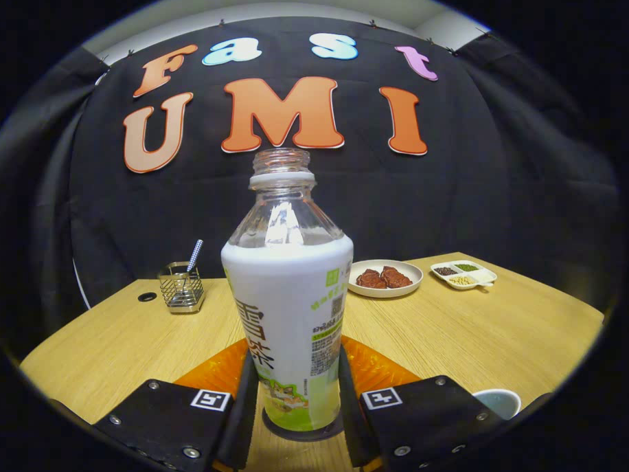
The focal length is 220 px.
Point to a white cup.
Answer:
[498, 401]

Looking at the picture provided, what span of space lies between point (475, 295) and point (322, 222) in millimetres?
439

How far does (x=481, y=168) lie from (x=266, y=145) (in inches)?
31.51

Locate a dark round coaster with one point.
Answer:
(271, 425)

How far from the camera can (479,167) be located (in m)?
0.670

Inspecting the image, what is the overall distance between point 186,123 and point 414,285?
0.761m

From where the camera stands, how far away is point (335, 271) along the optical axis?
8.4 centimetres

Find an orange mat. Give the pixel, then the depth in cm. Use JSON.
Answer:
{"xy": [374, 371], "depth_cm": 9.0}

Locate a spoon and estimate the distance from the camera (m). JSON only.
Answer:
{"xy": [195, 255], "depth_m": 0.428}

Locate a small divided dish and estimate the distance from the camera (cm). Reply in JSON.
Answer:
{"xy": [464, 273], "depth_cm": 45.2}

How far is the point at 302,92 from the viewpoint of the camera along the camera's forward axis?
1.769ft

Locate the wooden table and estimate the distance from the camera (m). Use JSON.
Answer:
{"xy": [470, 336], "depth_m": 0.234}

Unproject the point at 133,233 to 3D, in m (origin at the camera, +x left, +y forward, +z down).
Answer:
(0.566, 0.541, -0.015)

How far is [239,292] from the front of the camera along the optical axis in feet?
0.277

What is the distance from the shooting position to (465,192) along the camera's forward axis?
2.209 feet

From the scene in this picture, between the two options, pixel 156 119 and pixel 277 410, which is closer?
pixel 277 410

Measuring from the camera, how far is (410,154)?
0.619m

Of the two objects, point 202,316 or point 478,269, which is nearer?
point 202,316

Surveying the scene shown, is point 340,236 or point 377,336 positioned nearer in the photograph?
point 340,236

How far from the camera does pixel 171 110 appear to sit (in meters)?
0.491

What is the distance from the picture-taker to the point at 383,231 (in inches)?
25.08

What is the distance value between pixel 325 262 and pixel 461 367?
265 mm

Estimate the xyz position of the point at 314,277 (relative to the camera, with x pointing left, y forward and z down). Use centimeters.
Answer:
(0.0, 8.0, 1.7)
